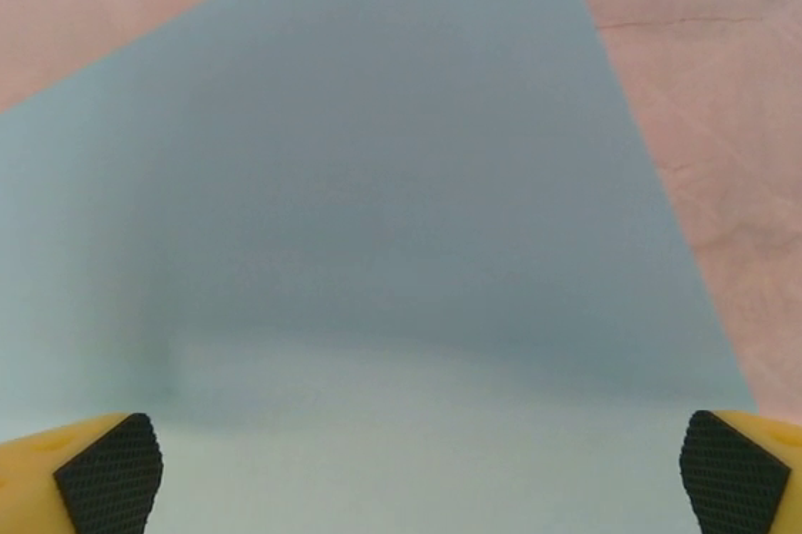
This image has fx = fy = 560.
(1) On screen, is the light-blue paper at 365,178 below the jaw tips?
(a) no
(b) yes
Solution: a
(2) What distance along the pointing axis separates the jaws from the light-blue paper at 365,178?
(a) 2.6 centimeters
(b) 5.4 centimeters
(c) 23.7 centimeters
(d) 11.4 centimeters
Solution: a
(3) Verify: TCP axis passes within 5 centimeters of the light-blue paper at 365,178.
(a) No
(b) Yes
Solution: b
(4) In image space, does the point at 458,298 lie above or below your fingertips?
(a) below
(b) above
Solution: b
